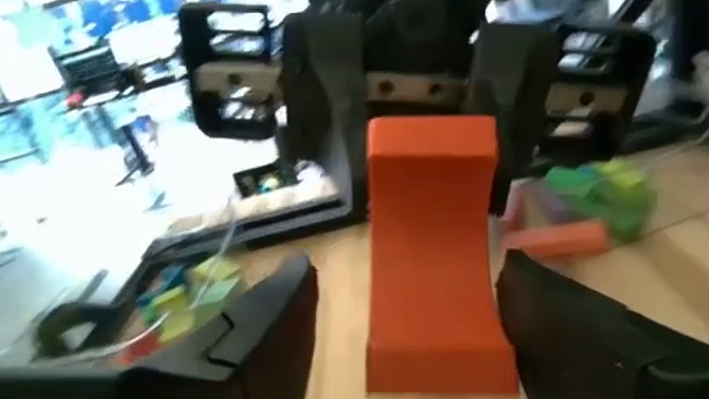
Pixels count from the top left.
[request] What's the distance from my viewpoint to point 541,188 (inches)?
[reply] 20.8 in.
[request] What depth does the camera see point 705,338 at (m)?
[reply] 0.320 m.
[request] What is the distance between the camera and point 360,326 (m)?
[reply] 0.432 m.
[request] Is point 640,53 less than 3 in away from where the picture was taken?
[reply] Nope.
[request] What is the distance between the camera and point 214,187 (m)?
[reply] 3.420 m.
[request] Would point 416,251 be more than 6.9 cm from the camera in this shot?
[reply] Yep.
